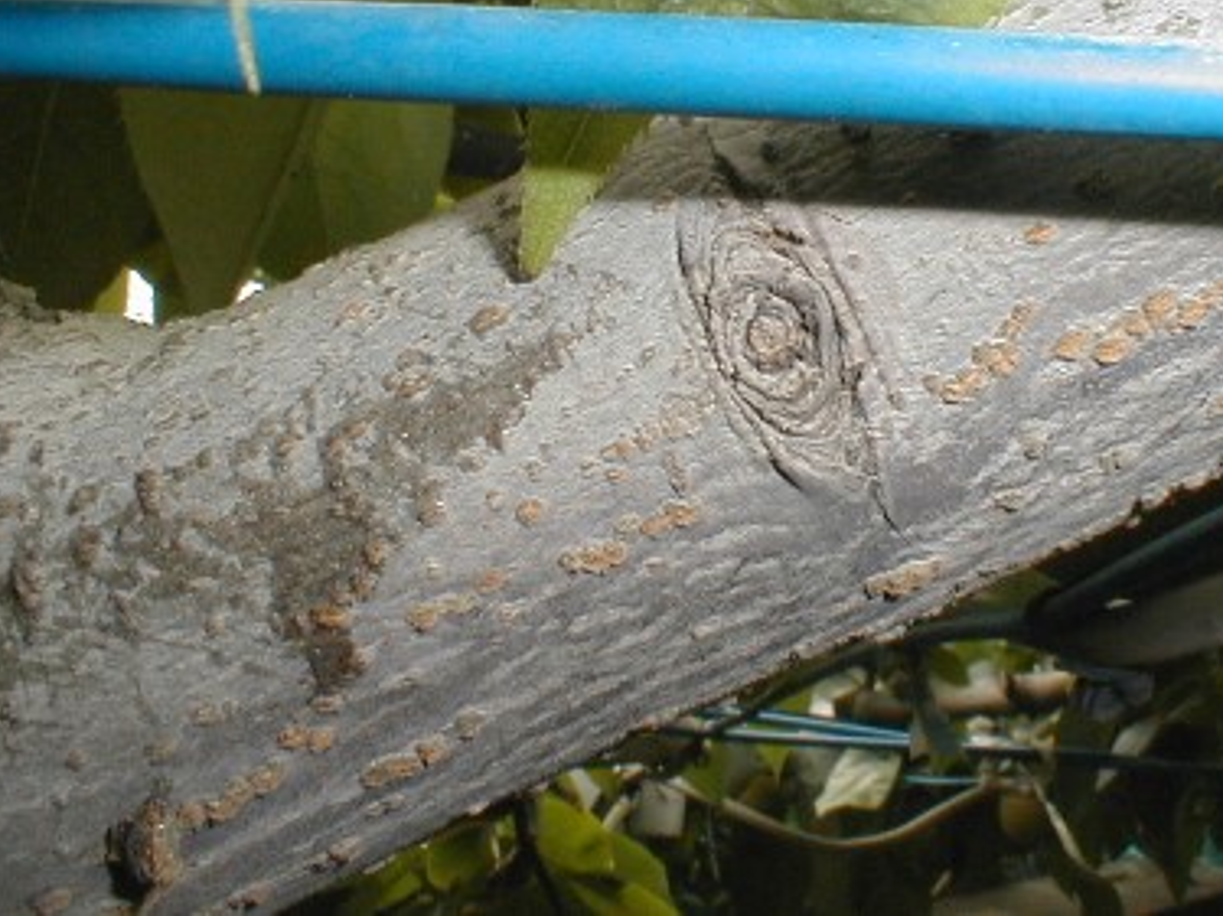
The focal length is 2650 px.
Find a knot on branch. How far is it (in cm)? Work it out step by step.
Pixel: (784, 347)
Opposite edges: (715, 206), (856, 493)
Size in pixels = √((856 − 715)² + (493 − 206)²) = 320 px
Real size ≈ 2.6 cm
Distance from the camera = focal length × real size ÷ size in pixels = 2650 × 2.6 ÷ 320 = 21.5 cm
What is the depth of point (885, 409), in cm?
21.7
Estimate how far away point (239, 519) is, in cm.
21.3
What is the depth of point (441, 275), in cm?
22.3
